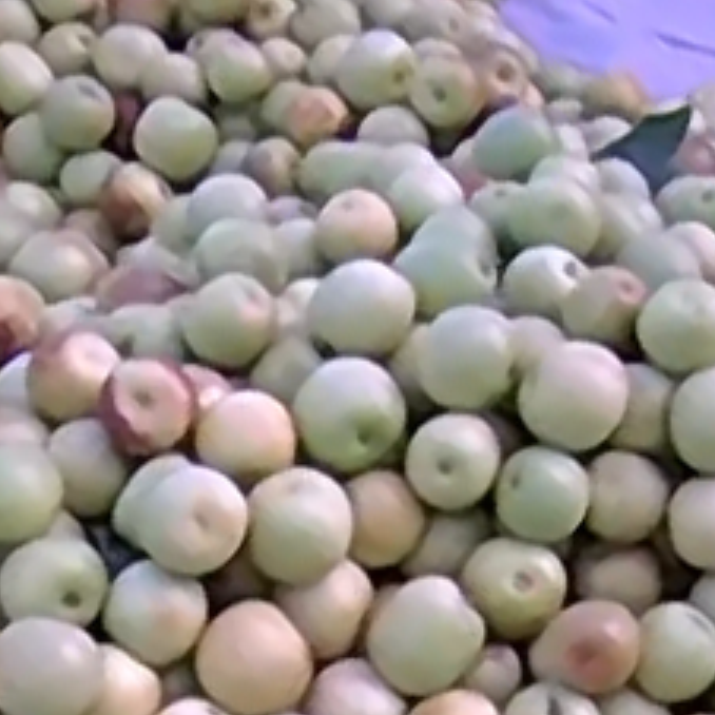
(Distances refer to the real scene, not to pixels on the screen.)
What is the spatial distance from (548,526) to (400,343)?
0.076 metres

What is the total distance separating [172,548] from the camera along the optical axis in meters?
0.507

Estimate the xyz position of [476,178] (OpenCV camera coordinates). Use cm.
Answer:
(4.7, -7.0, 69.4)

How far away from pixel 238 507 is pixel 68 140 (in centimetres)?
31.3

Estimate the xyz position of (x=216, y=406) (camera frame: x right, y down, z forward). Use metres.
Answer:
(-0.043, 0.015, 0.546)

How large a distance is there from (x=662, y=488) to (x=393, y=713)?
0.109m

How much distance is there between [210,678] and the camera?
20.21 inches

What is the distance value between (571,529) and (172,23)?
36.7 centimetres

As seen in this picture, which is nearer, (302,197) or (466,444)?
(466,444)

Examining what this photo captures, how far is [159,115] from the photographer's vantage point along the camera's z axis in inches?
29.65

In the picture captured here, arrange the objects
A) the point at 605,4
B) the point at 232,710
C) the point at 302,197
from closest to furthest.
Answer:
the point at 232,710, the point at 302,197, the point at 605,4

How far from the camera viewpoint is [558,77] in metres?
0.951

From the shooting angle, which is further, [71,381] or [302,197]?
[302,197]

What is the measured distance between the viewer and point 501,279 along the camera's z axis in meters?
0.597

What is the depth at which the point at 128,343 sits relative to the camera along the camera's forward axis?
22.80 inches

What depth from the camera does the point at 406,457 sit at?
0.549 meters

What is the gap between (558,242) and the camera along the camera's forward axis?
0.614 m

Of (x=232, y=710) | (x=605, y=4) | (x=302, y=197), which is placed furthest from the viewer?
(x=605, y=4)

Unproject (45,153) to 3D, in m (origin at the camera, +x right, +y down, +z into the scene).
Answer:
(-0.133, -0.088, 0.781)

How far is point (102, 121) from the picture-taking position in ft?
2.526

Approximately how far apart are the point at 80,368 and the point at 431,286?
0.115m

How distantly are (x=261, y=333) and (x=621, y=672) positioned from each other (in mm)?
157

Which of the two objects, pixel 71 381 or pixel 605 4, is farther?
pixel 605 4
